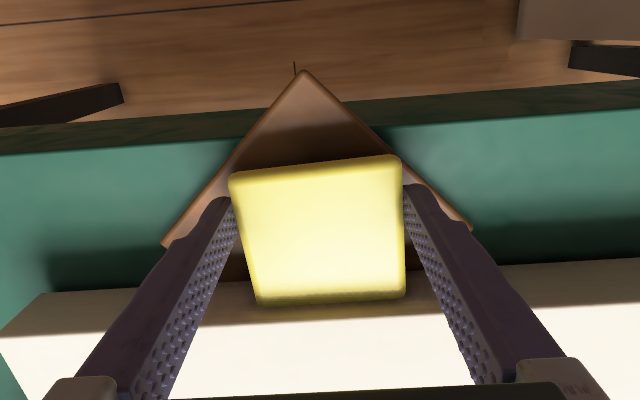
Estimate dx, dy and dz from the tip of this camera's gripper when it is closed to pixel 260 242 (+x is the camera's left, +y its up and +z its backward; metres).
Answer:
(0.027, -0.016, 0.002)

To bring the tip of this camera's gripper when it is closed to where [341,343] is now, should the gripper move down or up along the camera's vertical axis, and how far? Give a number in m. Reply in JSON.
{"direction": "down", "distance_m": 0.067}

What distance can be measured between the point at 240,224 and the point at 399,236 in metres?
0.072

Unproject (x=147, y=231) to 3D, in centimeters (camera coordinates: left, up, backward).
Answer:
(9.4, -1.7, -19.8)

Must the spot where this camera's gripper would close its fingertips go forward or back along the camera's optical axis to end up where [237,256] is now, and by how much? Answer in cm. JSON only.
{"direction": "forward", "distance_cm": 2.9}

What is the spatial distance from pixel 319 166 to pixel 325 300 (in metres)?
0.069

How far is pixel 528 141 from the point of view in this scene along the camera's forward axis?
0.176m

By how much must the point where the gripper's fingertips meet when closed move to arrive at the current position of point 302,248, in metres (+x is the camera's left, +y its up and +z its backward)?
(0.008, -0.019, 0.001)

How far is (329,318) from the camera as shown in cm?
17.2

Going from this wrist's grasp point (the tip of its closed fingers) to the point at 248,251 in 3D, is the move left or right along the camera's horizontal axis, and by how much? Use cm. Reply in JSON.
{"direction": "left", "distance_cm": 3.3}

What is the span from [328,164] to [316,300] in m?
0.070

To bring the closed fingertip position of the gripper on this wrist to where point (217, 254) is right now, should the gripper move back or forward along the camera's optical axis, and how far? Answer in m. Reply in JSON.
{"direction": "back", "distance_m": 0.034}

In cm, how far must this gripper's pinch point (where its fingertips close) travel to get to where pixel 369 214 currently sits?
2.4

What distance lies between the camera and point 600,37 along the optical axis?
0.587m

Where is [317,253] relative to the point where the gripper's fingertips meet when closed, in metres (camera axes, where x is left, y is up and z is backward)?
(0.001, -0.022, 0.000)

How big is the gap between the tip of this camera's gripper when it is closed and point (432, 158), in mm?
62

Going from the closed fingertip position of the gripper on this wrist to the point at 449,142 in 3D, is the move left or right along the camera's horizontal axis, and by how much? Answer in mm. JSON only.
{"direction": "right", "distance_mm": 63}

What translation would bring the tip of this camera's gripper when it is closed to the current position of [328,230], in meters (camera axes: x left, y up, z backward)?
(-0.004, -0.011, 0.005)

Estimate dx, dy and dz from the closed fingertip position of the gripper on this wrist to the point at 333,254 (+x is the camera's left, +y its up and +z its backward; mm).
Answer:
(-7, -22, 0)

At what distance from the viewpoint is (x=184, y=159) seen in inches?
7.12
